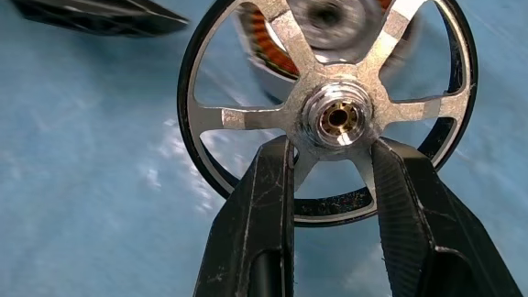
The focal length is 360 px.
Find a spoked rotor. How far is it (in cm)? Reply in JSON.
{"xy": [339, 108], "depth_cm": 9.2}
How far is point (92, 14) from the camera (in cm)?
16.3
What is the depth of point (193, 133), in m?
0.101
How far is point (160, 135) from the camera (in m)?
0.193
